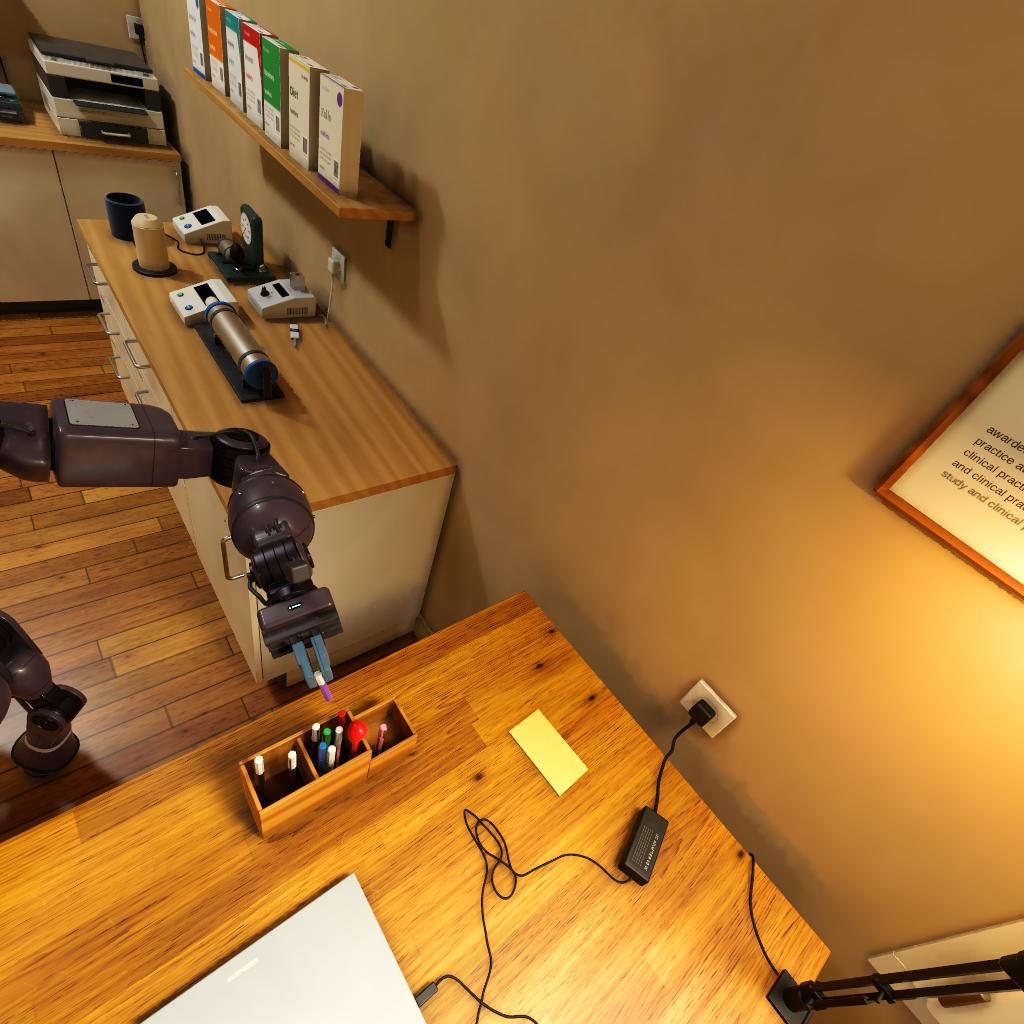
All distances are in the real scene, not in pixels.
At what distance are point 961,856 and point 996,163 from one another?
84.9 centimetres

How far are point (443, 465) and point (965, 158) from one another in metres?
1.120

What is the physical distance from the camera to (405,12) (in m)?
1.154

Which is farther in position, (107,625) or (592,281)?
(107,625)

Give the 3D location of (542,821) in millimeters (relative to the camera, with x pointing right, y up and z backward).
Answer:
(50, -505, -897)

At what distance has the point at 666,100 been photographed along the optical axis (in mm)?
782

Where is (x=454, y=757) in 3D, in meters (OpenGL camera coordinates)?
(-0.098, -0.417, -0.933)

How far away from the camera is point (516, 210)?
1.061 meters

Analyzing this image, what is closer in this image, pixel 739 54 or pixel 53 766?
pixel 739 54

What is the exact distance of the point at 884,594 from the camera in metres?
0.734

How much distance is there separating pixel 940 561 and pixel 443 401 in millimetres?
1098

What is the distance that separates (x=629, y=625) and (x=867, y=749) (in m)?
0.440

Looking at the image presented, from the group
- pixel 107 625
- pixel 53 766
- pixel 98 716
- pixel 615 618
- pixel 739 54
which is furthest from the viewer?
pixel 107 625

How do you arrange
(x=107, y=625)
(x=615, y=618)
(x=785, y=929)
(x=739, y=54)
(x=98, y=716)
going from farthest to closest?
(x=107, y=625) → (x=98, y=716) → (x=615, y=618) → (x=785, y=929) → (x=739, y=54)

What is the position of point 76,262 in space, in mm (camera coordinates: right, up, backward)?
(-2059, 1180, -2597)

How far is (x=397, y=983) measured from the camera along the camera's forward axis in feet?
2.277

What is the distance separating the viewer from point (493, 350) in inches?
48.29

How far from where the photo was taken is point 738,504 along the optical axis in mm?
864

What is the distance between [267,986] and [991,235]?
1.165 meters

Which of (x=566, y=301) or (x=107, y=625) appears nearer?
(x=566, y=301)

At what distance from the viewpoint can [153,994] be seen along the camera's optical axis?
64.6 centimetres

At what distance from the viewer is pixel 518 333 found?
1.149m

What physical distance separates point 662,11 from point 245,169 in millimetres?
1883
